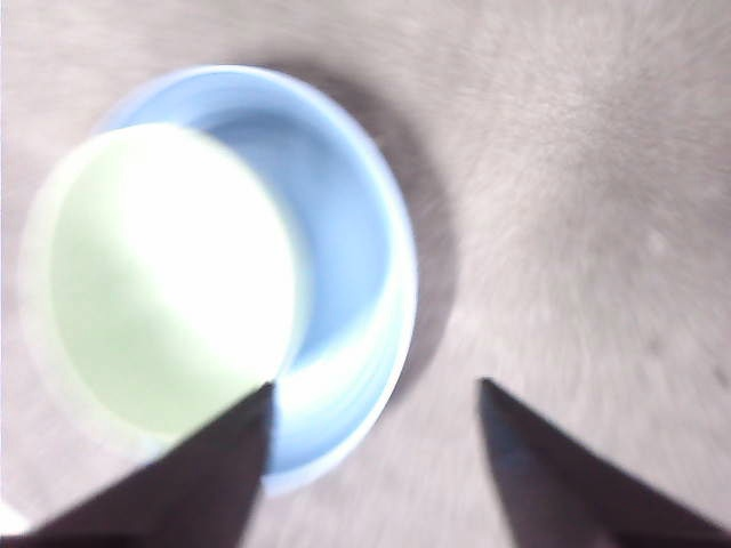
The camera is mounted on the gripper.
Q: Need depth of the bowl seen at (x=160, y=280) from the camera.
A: I'd say 25.5 centimetres.
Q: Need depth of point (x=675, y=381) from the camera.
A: I'd say 19.2 centimetres.
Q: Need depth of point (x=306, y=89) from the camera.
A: I'd say 23.7 centimetres.
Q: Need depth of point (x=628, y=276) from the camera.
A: I'd say 19.5 centimetres.
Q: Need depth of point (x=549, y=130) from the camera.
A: I'd say 20.0 centimetres.
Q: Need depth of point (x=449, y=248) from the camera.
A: I'd say 21.8 centimetres.
